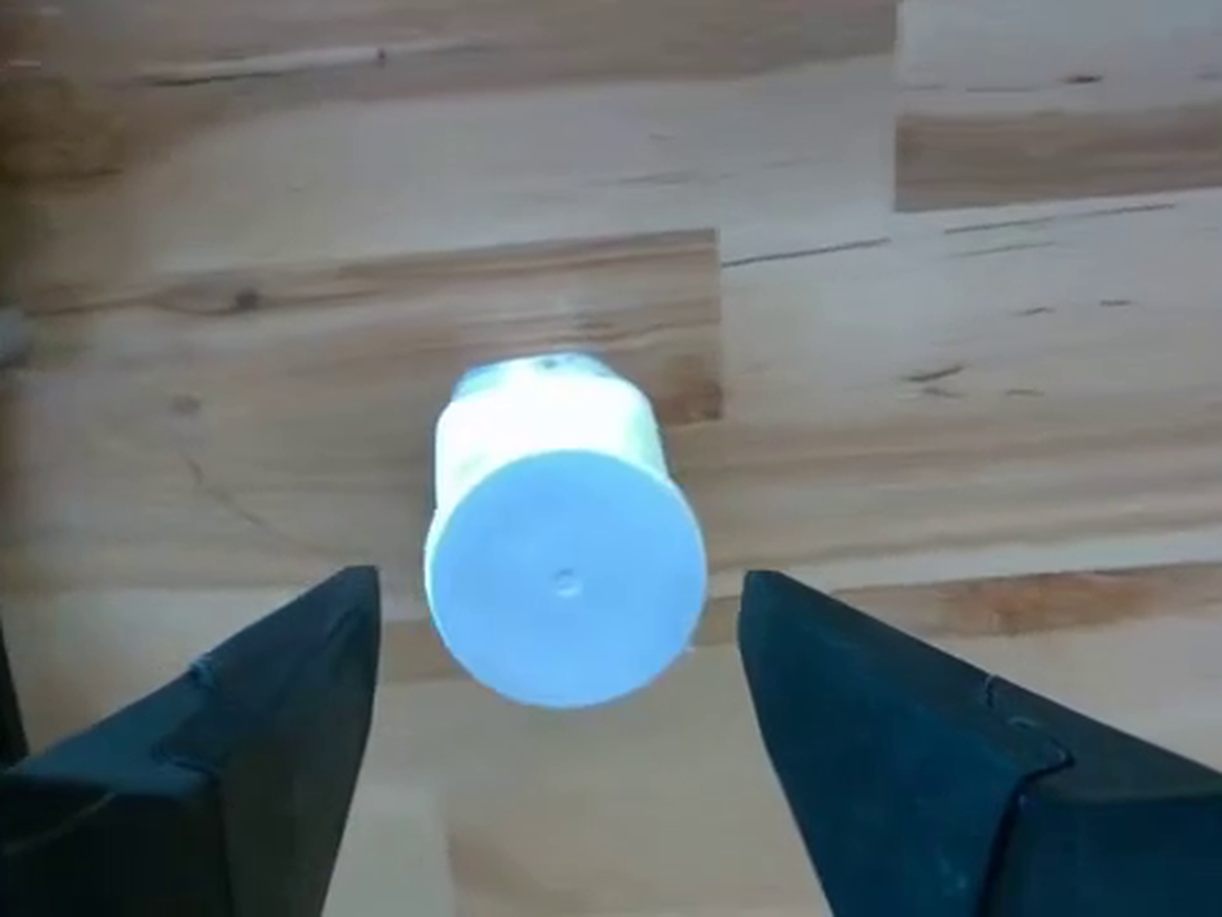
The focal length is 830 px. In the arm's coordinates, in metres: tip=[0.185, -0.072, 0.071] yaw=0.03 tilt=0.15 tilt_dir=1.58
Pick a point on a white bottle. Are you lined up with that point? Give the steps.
White bottle: pixel (561, 546)
Going straight down, the gripper lands at: (572, 585)
Offset right in the picture ≈ -0.001 m
Offset up in the picture ≈ 0.005 m
Picture right, in the arm's axes = (cos(yaw), sin(yaw)) = (cos(0.03), sin(0.03)) = (1.000, 0.030)
Picture up, in the arm's axes = (-sin(yaw), cos(yaw)) = (-0.030, 1.000)
Move = offset right × picture right + offset up × picture up = -0.001 × (1.000, 0.030) + 0.005 × (-0.030, 1.000) = (-0.001, 0.005) m
Target = tip + move = (0.185, -0.072) + (-0.001, 0.005) = (0.184, -0.067) m
Length of the move = √((-0.001)² + 0.005²) = 0.005 m
Lined up (within 0.02 m)? 0.005 < 0.02, so yes
